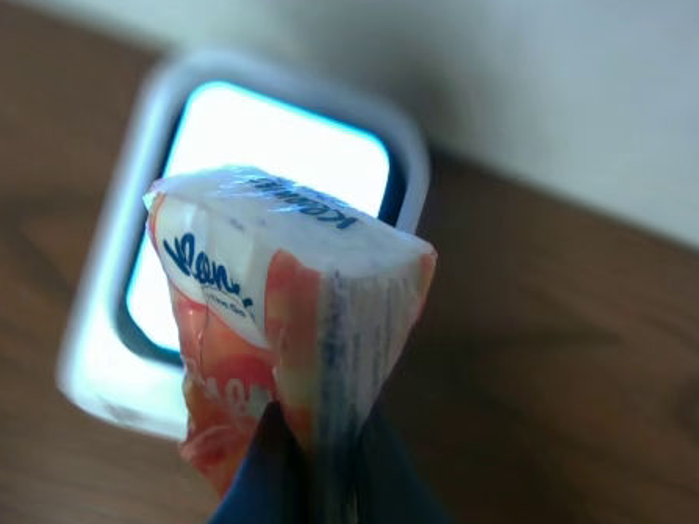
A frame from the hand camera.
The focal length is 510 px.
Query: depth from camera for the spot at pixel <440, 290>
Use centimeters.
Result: 24.7
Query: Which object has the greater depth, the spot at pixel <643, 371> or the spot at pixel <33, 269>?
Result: spot at pixel <643, 371>
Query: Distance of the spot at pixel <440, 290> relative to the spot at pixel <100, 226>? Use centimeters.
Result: 15.6
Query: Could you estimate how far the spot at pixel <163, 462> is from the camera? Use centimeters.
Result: 19.2
